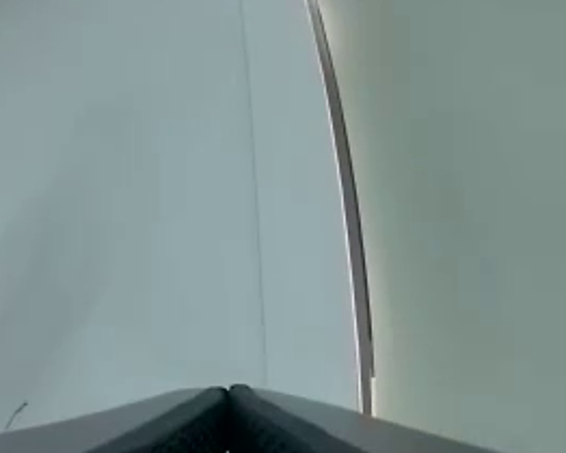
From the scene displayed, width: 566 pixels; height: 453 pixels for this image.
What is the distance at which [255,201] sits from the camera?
393mm

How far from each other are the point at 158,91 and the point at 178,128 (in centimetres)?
8.4

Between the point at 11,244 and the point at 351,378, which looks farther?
the point at 11,244

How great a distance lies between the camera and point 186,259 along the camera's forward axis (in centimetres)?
39.6

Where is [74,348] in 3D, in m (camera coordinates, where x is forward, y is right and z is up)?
(0.402, -0.300, -0.185)

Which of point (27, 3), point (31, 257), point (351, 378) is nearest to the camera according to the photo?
point (351, 378)

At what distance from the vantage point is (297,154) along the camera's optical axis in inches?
15.57

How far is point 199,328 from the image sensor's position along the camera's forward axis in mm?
376

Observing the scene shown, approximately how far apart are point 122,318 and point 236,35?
0.448 meters

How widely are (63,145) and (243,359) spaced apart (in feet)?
1.528

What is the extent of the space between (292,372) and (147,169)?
330mm

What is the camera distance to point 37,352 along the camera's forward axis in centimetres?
41.4

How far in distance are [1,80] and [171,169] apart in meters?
0.632

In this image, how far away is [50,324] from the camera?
418 millimetres

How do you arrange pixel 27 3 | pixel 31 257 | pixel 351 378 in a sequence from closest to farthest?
pixel 351 378 → pixel 31 257 → pixel 27 3

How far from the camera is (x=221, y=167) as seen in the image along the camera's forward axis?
0.411m

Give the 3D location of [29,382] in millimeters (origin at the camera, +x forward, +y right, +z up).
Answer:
(408, -407, -267)

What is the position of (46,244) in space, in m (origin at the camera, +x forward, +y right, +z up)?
(0.447, -0.385, -0.033)

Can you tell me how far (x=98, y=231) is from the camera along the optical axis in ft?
1.411

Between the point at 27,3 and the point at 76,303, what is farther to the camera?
the point at 27,3

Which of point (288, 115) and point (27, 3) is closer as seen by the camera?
point (288, 115)

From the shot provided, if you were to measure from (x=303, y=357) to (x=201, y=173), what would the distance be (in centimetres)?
25.9

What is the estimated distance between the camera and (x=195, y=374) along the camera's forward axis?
36.5 centimetres
